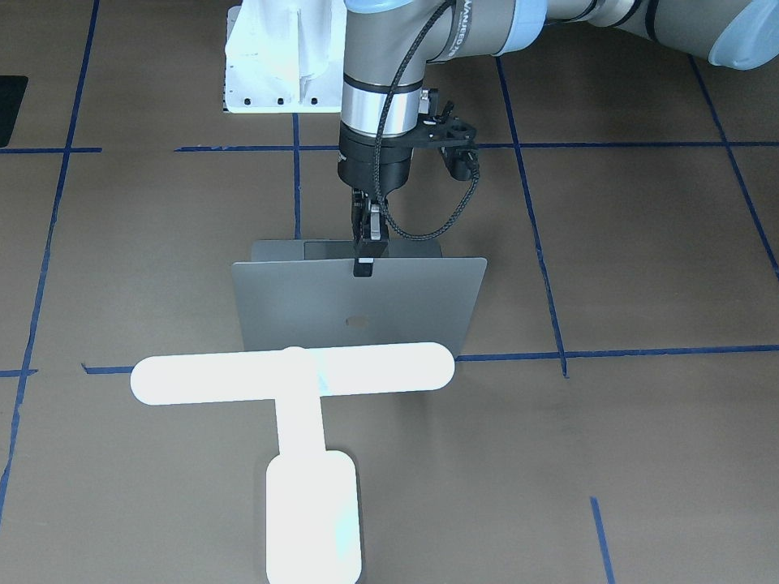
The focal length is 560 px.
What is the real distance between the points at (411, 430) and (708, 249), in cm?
61.2
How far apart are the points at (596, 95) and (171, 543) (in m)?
1.065
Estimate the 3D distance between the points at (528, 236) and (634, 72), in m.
0.468
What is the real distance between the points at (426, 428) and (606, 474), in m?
0.257
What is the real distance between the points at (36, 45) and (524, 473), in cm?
114.6
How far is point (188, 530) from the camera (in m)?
0.738
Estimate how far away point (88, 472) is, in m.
0.757
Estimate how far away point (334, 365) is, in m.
0.481
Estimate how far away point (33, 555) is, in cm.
71.6
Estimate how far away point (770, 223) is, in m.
0.977
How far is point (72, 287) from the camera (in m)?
0.869
